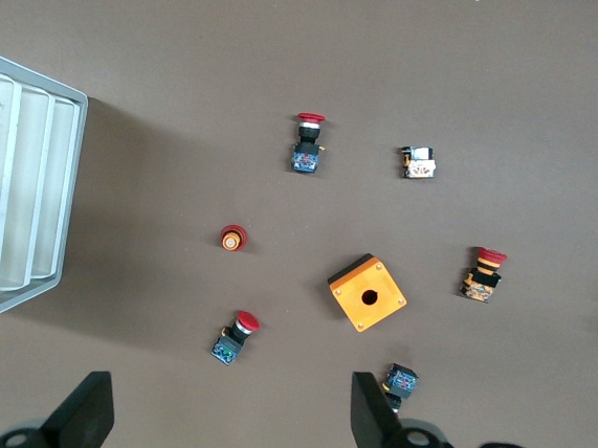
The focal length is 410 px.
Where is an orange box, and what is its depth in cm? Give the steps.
Position in the image: (366, 292)
Edge pixels: (342, 307), (391, 276)
Apparent size = √((391 - 342)² + (307 - 276)²) = 58 px
Actual size ≈ 7.7 cm
Distance = focal length · actual size / apparent size = 410 · 7.7 / 58 = 54.4 cm
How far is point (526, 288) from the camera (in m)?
0.602
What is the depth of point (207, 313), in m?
0.618
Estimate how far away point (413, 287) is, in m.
0.605
